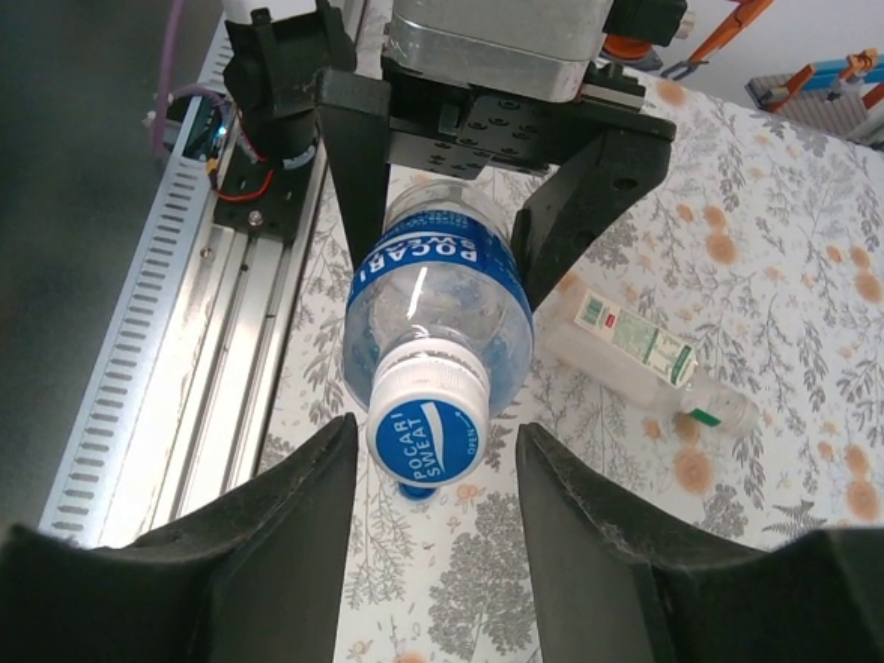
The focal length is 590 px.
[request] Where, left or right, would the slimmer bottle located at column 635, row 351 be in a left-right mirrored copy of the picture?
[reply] left
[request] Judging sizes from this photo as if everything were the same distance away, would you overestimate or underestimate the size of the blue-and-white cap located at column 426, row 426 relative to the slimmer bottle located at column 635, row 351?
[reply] overestimate
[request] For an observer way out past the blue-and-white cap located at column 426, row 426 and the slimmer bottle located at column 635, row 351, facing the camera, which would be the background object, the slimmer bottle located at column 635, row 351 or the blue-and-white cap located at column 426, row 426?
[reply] the blue-and-white cap
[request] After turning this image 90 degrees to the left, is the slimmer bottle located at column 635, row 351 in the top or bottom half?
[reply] top
